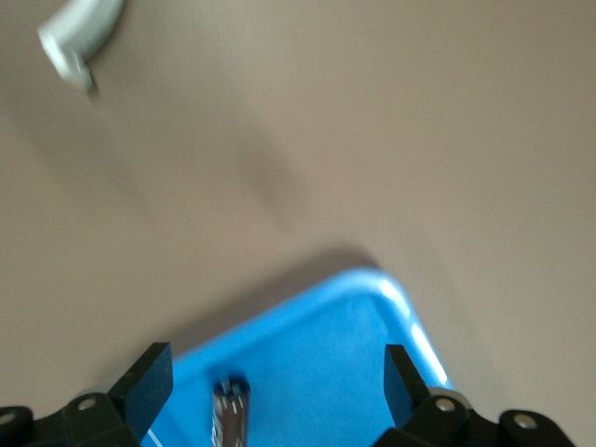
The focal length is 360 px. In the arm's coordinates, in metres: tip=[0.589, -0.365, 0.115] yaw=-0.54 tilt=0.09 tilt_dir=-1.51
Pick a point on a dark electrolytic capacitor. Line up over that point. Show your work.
Dark electrolytic capacitor: pixel (233, 391)
Where the gripper would land: (280, 283)
Offset right in the image: about -0.039 m
Offset up in the image: about -0.081 m
Image right, in the arm's axes = (cos(yaw), sin(yaw)) = (cos(-0.54), sin(-0.54)) = (0.858, -0.514)
Image up, in the arm's axes = (-sin(yaw), cos(yaw)) = (0.514, 0.858)
Move = offset right * image right + offset up * image up = -0.039 * (0.858, -0.514) + (-0.081) * (0.514, 0.858) = (-0.075, -0.049) m
Target = tip + move = (0.589, -0.365) + (-0.075, -0.049) = (0.514, -0.414) m
Length of the move = sqrt((-0.075)^2 + (-0.049)^2) = 0.090 m
Lined up already (within 0.02 m)? 0.090 >= 0.02, so no
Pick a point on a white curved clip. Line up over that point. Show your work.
White curved clip: pixel (79, 28)
Where the gripper would land: (280, 283)
Offset right in the image: about -0.123 m
Offset up in the image: about 0.179 m
Image right, in the arm's axes = (cos(yaw), sin(yaw)) = (cos(-0.54), sin(-0.54)) = (0.858, -0.514)
Image up, in the arm's axes = (-sin(yaw), cos(yaw)) = (0.514, 0.858)
Move = offset right * image right + offset up * image up = -0.123 * (0.858, -0.514) + 0.179 * (0.514, 0.858) = (-0.014, 0.217) m
Target = tip + move = (0.589, -0.365) + (-0.014, 0.217) = (0.575, -0.148) m
Length of the move = sqrt((-0.014)^2 + 0.217^2) = 0.217 m
Lined up already (within 0.02 m)? 0.217 >= 0.02, so no
